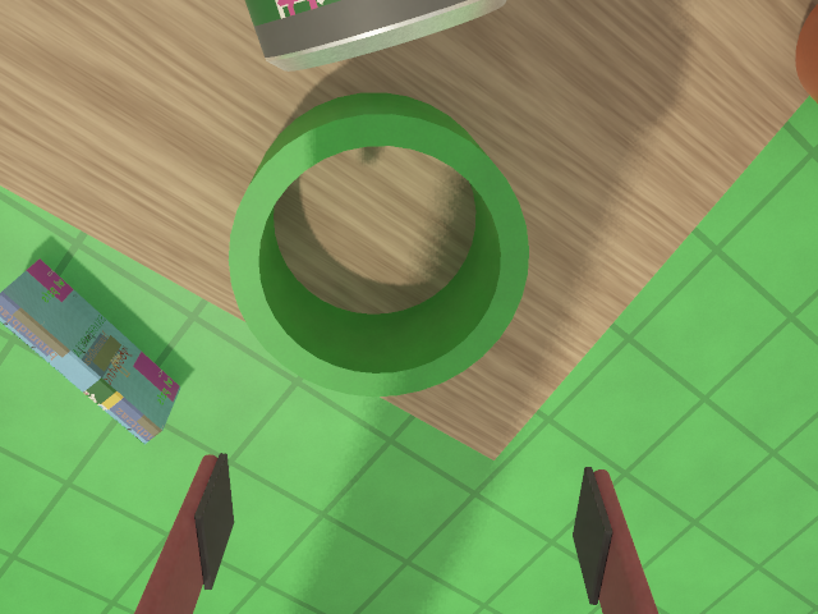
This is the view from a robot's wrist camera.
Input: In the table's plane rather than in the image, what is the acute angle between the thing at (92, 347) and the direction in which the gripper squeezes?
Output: About 50 deg.
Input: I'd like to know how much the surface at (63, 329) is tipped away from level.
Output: About 90 deg.
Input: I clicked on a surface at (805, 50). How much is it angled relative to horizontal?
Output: About 74 deg.
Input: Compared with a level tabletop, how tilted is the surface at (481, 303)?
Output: About 90 deg.
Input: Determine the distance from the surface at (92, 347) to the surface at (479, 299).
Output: About 140 mm.
